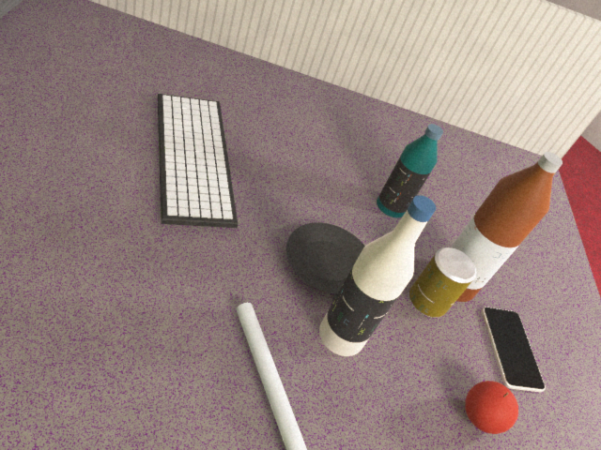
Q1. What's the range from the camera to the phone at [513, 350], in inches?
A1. About 37.4 inches

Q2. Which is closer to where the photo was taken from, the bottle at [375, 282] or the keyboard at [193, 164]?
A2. The bottle

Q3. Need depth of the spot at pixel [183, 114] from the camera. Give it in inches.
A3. About 44.0 inches

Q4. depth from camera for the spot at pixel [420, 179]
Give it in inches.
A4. About 41.0 inches

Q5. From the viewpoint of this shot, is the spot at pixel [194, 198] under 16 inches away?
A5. No

